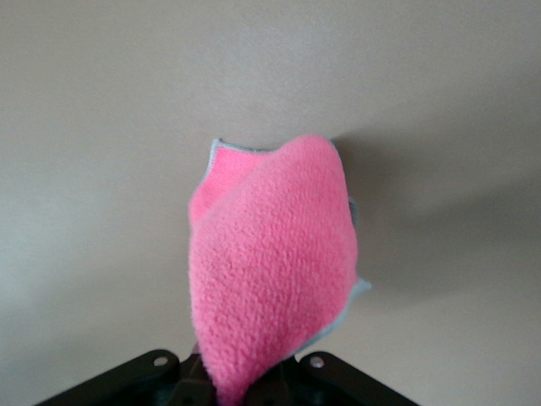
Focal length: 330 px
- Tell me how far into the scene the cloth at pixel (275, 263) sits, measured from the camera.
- approximately 12 cm
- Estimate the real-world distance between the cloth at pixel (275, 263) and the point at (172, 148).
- approximately 23 cm
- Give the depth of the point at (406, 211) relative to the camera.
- approximately 27 cm
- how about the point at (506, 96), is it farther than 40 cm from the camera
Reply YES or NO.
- NO
